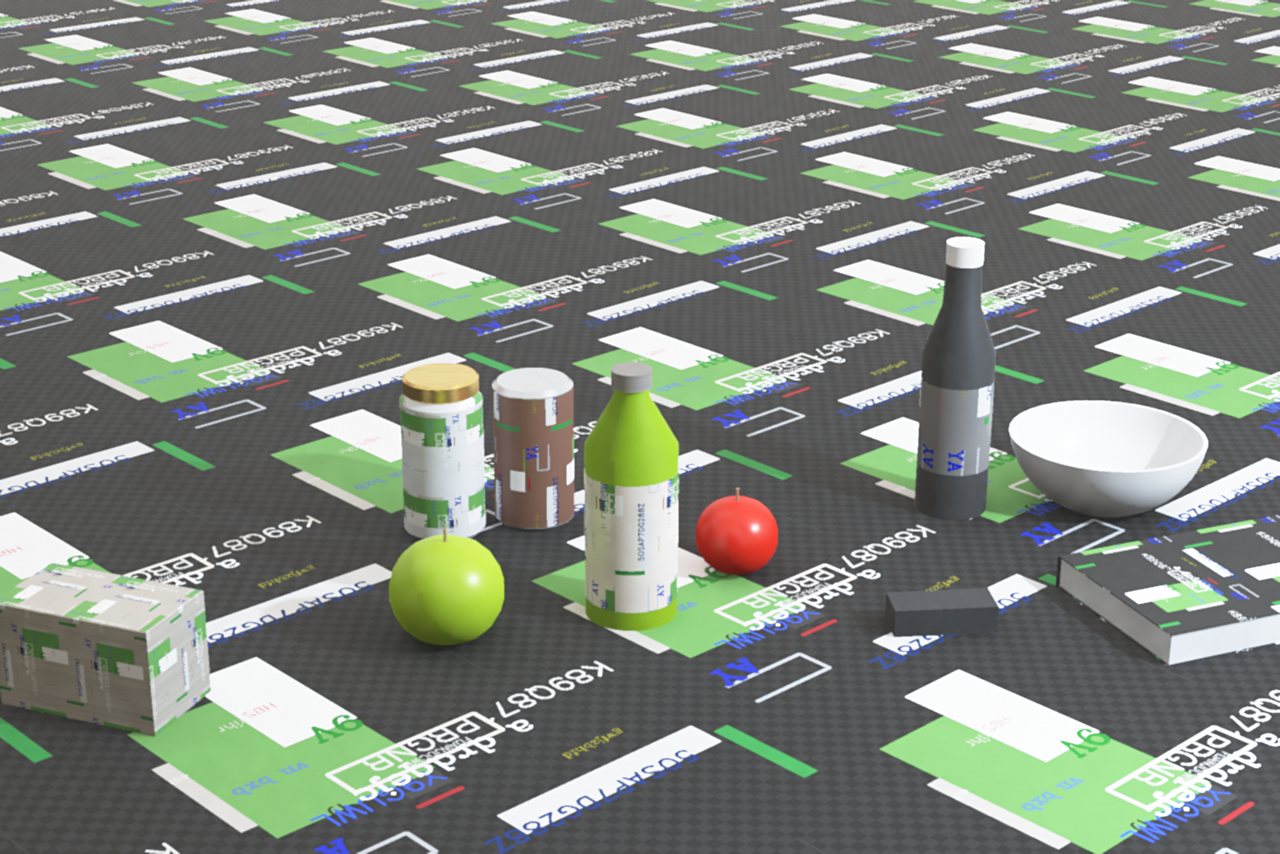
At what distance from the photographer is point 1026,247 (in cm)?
256.2

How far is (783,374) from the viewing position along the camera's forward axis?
215.1 centimetres

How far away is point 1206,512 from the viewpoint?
6.023 feet

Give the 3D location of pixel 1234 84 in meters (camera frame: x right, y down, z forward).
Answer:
(0.922, -0.531, 3.393)

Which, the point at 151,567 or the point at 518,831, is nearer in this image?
the point at 518,831

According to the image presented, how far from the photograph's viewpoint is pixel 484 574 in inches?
61.99

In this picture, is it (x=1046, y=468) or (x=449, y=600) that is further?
(x=1046, y=468)

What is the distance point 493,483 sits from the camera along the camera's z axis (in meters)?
1.890

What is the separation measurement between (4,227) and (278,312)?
498 mm

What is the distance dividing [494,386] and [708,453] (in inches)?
10.40

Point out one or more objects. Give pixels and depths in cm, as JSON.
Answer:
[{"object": "bottle", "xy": [631, 509], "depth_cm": 159.0}, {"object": "box", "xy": [103, 648], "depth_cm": 146.5}]

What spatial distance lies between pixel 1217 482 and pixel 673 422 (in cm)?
49.0

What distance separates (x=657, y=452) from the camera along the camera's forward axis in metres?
1.583

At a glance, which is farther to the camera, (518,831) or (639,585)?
(639,585)

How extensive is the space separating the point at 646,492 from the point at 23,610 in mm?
442

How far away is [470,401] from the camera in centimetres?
173.8

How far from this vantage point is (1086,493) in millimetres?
1783

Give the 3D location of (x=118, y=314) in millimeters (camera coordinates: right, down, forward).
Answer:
(-553, -119, 2320)
